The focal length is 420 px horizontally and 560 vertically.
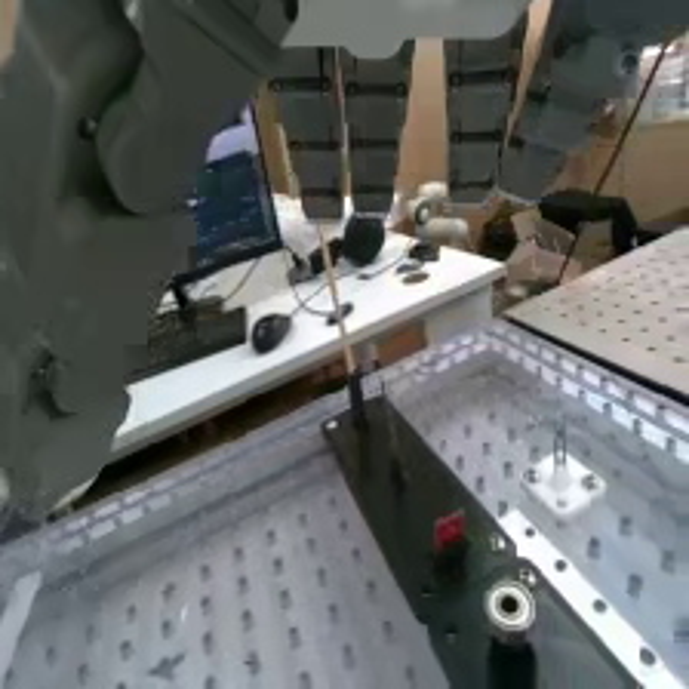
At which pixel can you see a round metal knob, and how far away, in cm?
(509, 607), 20.5 cm

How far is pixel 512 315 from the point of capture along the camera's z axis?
1.658 feet

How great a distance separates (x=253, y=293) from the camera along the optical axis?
108.7cm

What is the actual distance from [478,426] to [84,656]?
30.5 centimetres

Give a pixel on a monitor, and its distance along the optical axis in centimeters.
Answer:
[232,201], 99.0 centimeters

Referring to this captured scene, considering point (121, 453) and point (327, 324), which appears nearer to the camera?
point (121, 453)

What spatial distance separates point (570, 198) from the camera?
7.965 feet

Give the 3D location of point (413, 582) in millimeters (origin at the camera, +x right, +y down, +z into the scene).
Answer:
(37, 103, 240)

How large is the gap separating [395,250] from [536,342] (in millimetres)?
705

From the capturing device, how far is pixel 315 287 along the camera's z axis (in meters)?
1.015

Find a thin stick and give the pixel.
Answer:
[336, 299]

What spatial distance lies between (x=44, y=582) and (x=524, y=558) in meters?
0.352

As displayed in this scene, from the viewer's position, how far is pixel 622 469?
0.281m

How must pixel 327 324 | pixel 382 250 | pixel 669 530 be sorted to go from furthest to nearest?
pixel 382 250, pixel 327 324, pixel 669 530

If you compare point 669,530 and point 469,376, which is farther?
point 469,376

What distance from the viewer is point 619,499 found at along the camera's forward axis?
10.32 inches

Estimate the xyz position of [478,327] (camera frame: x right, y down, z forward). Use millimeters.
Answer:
(153, -14, 500)

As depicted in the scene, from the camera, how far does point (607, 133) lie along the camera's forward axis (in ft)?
8.708

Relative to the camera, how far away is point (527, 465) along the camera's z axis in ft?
0.996

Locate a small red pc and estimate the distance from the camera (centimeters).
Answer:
[450,533], 24.7 centimeters

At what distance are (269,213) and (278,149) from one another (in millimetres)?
1525
